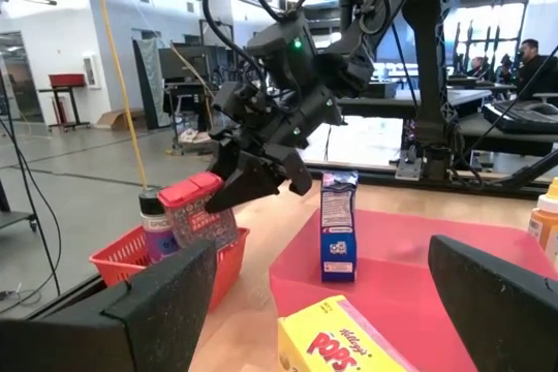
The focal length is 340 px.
To stop the yellow squeeze bottle at pixel (x=548, y=216) from being pushed sideways into the dark lid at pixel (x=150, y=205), which side of the yellow squeeze bottle at pixel (x=548, y=216) should a stopper go on, right or left, as the camera sees it? Answer in JSON.
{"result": "left"}
If the yellow squeeze bottle at pixel (x=548, y=216) were pulled directly toward the dark lid, would it move to the right or left in the image? Answer in JSON.
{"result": "left"}
If the small red bin at pixel (x=116, y=268) were shoved to the left across the picture, would it head toward the edge or the middle? Answer in JSON.
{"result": "the edge"}
Does the part of the small red bin at pixel (x=116, y=268) lie within pixel columns 0 to width / 2? Answer in JSON.
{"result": "yes"}
